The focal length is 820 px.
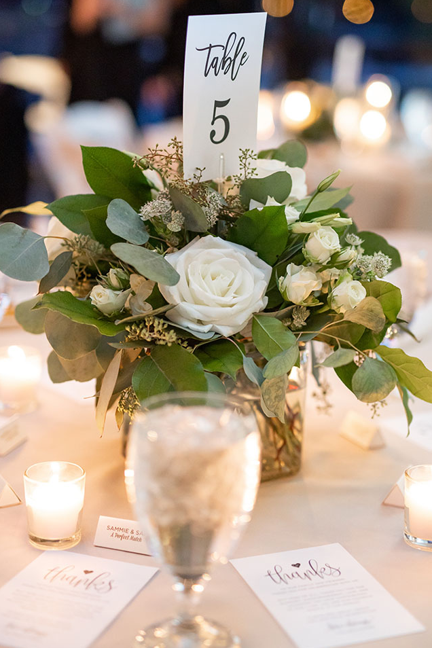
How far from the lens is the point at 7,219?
378 centimetres

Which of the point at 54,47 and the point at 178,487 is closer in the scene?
the point at 178,487

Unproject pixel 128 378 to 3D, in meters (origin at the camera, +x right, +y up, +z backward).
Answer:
(-0.10, -0.06, -0.91)

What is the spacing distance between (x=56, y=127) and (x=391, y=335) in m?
3.70

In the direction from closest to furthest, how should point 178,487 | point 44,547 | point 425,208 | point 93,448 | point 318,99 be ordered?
point 178,487
point 44,547
point 93,448
point 425,208
point 318,99

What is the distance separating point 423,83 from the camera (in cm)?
665

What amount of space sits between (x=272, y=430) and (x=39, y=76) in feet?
21.9

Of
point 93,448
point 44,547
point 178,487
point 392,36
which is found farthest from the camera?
point 392,36

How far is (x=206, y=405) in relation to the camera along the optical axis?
2.12 feet

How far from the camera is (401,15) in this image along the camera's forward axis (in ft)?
21.2

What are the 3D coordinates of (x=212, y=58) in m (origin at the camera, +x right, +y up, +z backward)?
(0.00, 0.32, -0.99)

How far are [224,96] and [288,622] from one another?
0.61 meters

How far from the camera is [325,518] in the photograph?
94cm

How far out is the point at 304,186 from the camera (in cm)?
101

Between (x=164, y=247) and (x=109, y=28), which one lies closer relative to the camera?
(x=164, y=247)

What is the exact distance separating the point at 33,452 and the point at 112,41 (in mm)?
5748

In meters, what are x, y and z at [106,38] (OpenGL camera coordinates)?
(-0.85, 2.21, -6.30)

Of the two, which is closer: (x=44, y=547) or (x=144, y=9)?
(x=44, y=547)

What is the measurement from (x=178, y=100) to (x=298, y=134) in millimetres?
3485

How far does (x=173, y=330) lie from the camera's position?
34.0 inches

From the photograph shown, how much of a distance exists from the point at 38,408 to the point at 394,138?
11.8 feet

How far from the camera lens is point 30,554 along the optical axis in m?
0.85

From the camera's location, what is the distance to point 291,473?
3.38ft
